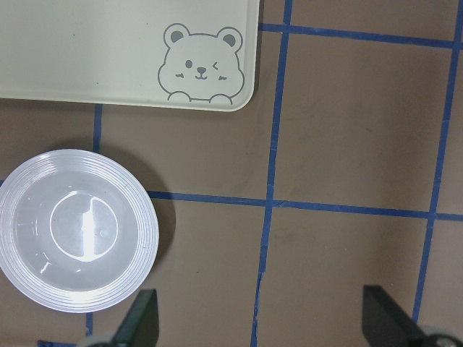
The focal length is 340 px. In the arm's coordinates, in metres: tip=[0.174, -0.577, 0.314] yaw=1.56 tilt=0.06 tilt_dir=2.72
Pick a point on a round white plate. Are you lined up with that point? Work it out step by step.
Round white plate: at (79, 231)
Going straight down, the gripper lands at: (236, 202)
Error right in the image ≈ -0.223 m
Error up in the image ≈ -0.036 m
Image right, in the arm's axes = (cos(yaw), sin(yaw)) = (cos(1.56), sin(1.56)) = (0.011, 1.000)
Image up, in the arm's axes = (-sin(yaw), cos(yaw)) = (-1.000, 0.011)
Move = error right × image right + error up × image up = -0.223 × (0.011, 1.000) + (-0.036) × (-1.000, 0.011) = (0.034, -0.223) m
Goal = tip + move = (0.174, -0.577) + (0.034, -0.223) = (0.208, -0.800) m
Distance to move = √(0.034² + (-0.223)²) = 0.226 m
Lined up (within 0.02 m)? 0.226 ≥ 0.02, so no
